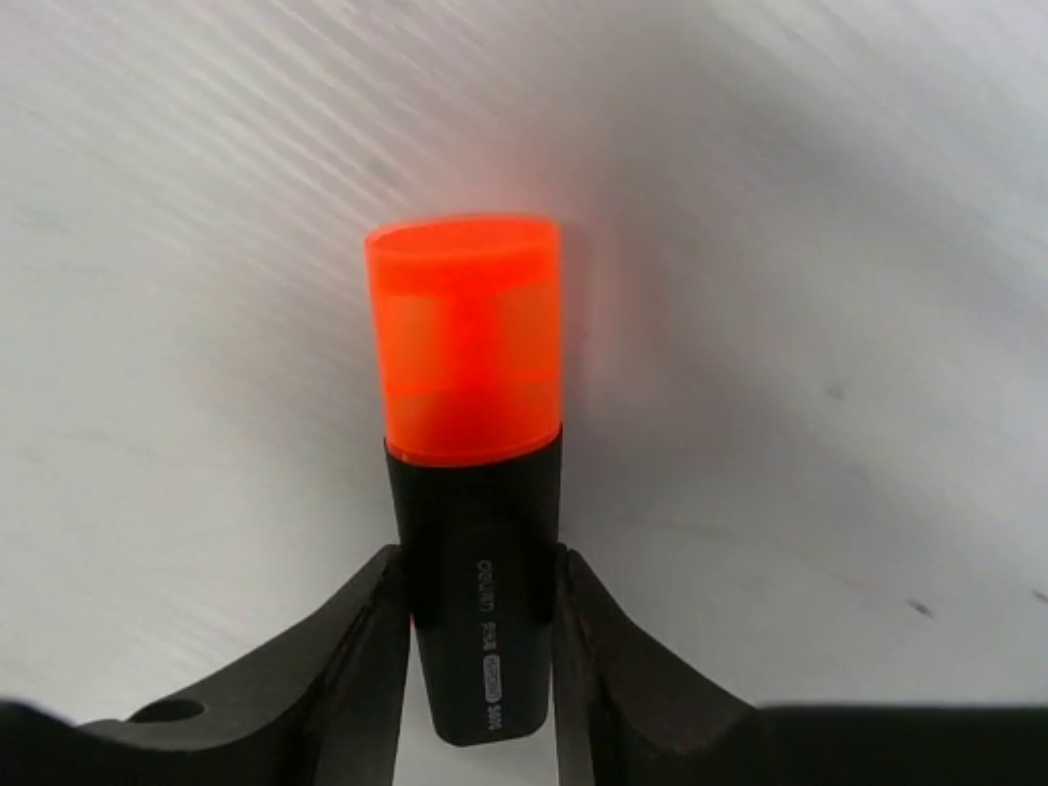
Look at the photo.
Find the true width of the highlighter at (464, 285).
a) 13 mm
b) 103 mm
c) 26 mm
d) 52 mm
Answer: c
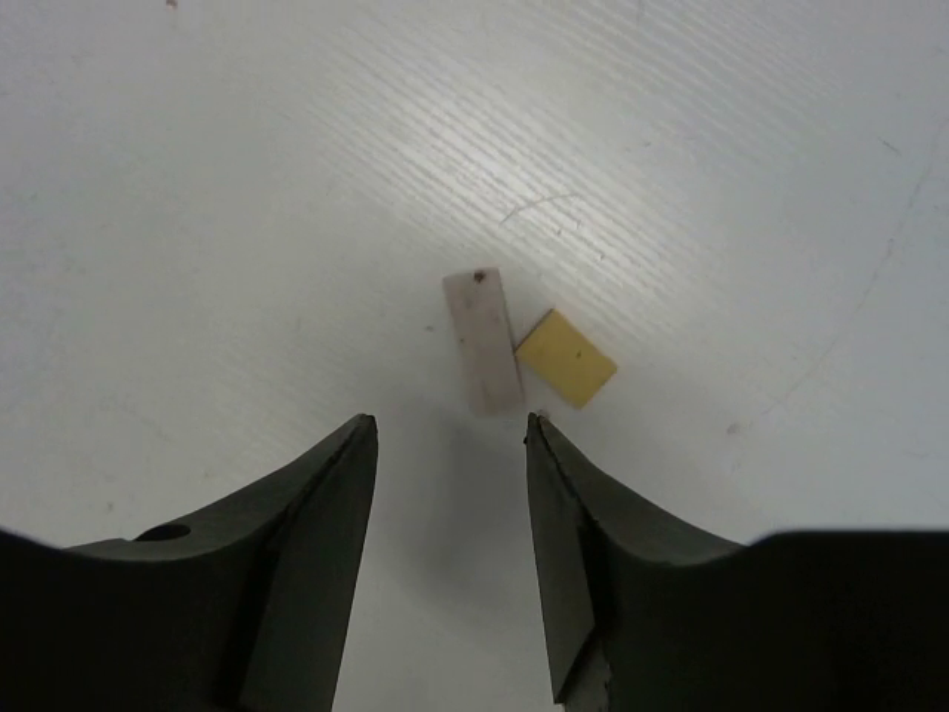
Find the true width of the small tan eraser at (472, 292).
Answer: 20 mm
